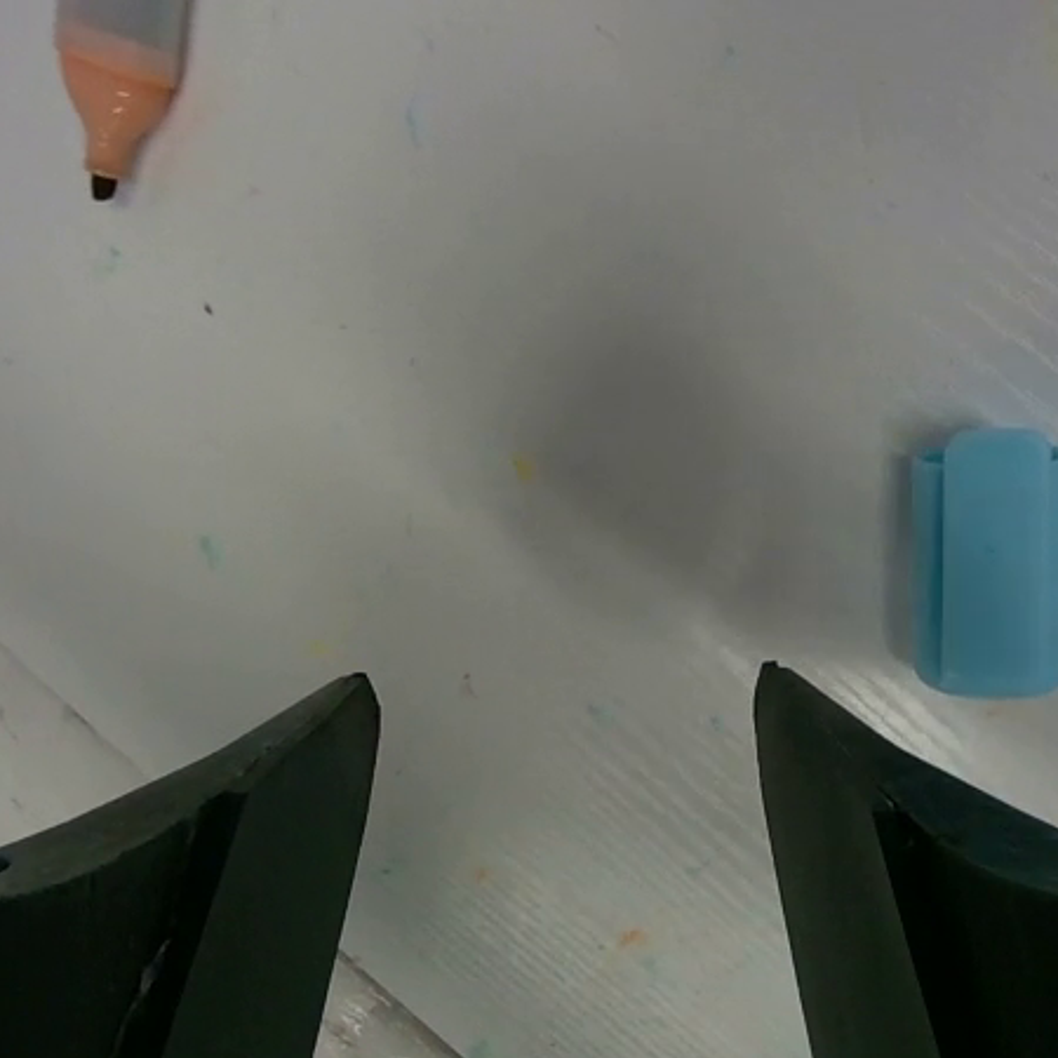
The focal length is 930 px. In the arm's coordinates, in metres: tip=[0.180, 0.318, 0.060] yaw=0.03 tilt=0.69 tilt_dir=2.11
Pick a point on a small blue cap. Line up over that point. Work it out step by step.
Small blue cap: at (993, 494)
Spot straight below the gripper: (639, 622)
Gap right in the image ≈ 0.061 m
Gap up in the image ≈ 0.030 m
Image right, in the arm's axes = (cos(yaw), sin(yaw)) = (cos(0.03), sin(0.03)) = (1.000, 0.030)
Image up, in the arm's axes = (-sin(yaw), cos(yaw)) = (-0.030, 1.000)
Move = gap right × image right + gap up × image up = 0.061 × (1.000, 0.030) + 0.030 × (-0.030, 1.000) = (0.060, 0.032) m
Goal = tip + move = (0.180, 0.318) + (0.060, 0.032) = (0.240, 0.350) m
Length of the move = √(0.060² + 0.032²) = 0.068 m
Lined up before the move (within 0.02 m)? 0.068 ≥ 0.02, so no
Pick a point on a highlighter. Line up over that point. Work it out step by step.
Highlighter: at (118, 48)
Spot straight below the gripper: (639, 622)
Gap right in the image ≈ -0.094 m
Gap up in the image ≈ 0.106 m
Image right, in the arm's axes = (cos(yaw), sin(yaw)) = (cos(0.03), sin(0.03)) = (1.000, 0.030)
Image up, in the arm's axes = (-sin(yaw), cos(yaw)) = (-0.030, 1.000)
Move = gap right × image right + gap up × image up = -0.094 × (1.000, 0.030) + 0.106 × (-0.030, 1.000) = (-0.097, 0.103) m
Goal = tip + move = (0.180, 0.318) + (-0.097, 0.103) = (0.083, 0.421) m
Length of the move = √((-0.097)² + 0.103²) = 0.141 m
Lined up before the move (within 0.02 m)? 0.141 ≥ 0.02, so no
